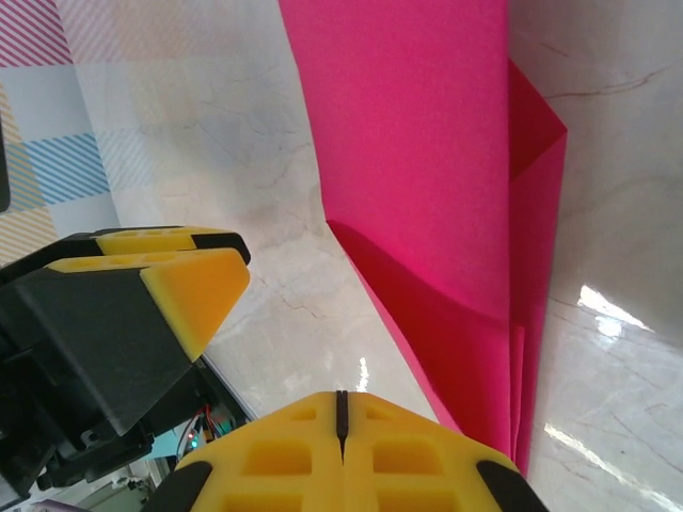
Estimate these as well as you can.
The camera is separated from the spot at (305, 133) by 0.166 meters.
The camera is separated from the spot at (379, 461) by 0.070 meters.
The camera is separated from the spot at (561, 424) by 0.114 meters.
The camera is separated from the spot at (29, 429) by 0.133 meters.
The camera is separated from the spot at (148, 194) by 0.401 meters.
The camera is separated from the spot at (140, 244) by 0.180 meters.
